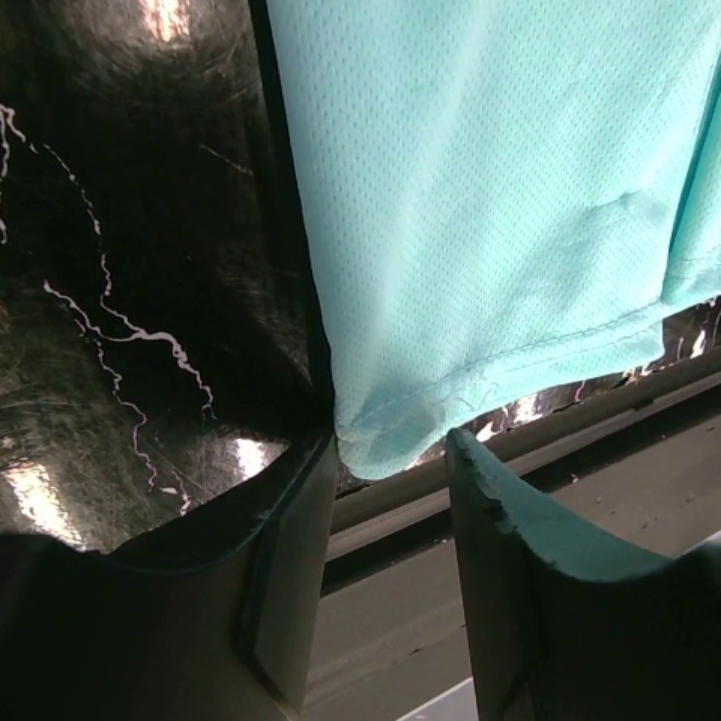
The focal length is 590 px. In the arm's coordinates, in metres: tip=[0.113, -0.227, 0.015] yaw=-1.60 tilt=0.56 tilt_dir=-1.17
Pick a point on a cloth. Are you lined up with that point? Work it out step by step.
Cloth: at (512, 181)
Spot straight below the gripper: (386, 441)
Offset right in the picture ≈ 0.034 m
Offset up in the picture ≈ 0.060 m
Picture right, in the arm's axes = (cos(yaw), sin(yaw)) = (cos(-1.60), sin(-1.60)) = (-0.029, -1.000)
Picture up, in the arm's axes = (-sin(yaw), cos(yaw)) = (1.000, -0.029)
Move = offset right * picture right + offset up * picture up = 0.034 * (-0.029, -1.000) + 0.060 * (1.000, -0.029) = (0.059, -0.036) m
Target = tip + move = (0.113, -0.227) + (0.059, -0.036) = (0.172, -0.263) m
Length of the move = sqrt(0.059^2 + (-0.036)^2) = 0.069 m
Lined up (within 0.02 m)? 0.069 >= 0.02, so no
